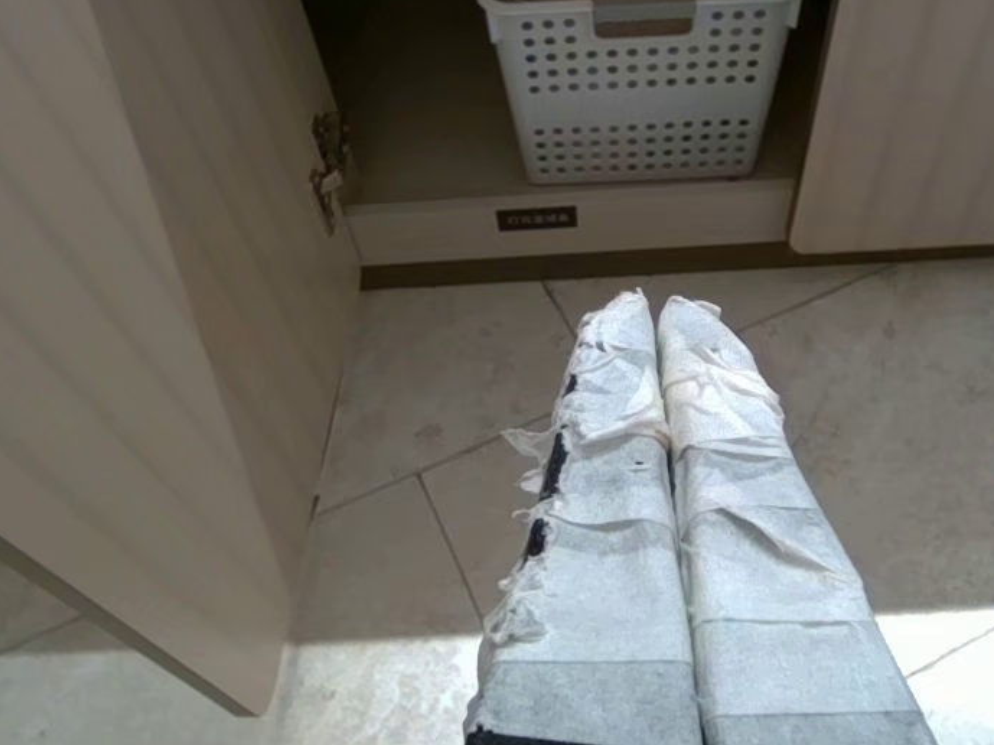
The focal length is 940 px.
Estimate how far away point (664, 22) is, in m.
0.74
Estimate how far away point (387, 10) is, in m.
1.06
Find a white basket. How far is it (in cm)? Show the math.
Pixel: (635, 107)
Edges: (503, 79), (796, 21)
Size in pixels = √((796 − 503)² + (79 − 21)²) = 299 px
Physical size ≈ 24.2 cm
Depth = focal length × physical size / size in pixels = 940 × 24.2 / 299 = 76.1 cm
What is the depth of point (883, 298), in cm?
90.2
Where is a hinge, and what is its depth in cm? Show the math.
Pixel: (326, 126)
Edges: (328, 234), (331, 111)
Size in pixels = √((331 − 328)² + (234 − 111)²) = 123 px
Physical size ≈ 10.7 cm
Depth = focal length × physical size / size in pixels = 940 × 10.7 / 123 = 81.8 cm
